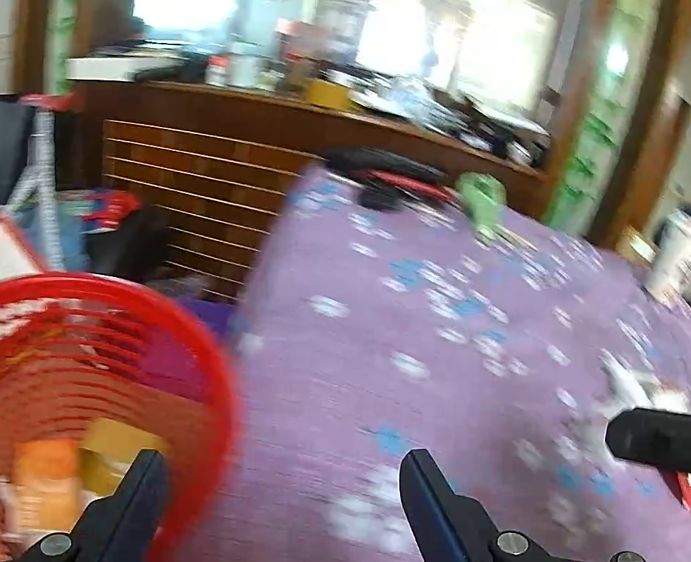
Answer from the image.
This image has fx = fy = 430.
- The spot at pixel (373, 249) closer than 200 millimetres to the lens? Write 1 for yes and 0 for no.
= 0
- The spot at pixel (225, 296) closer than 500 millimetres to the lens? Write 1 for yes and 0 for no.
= 0
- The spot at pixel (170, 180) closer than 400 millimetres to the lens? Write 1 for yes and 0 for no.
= 0
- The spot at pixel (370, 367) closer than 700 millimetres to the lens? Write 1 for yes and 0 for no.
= 1
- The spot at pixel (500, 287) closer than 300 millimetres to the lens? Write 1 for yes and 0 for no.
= 0
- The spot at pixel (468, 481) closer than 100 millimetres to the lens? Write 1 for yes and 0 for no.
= 0
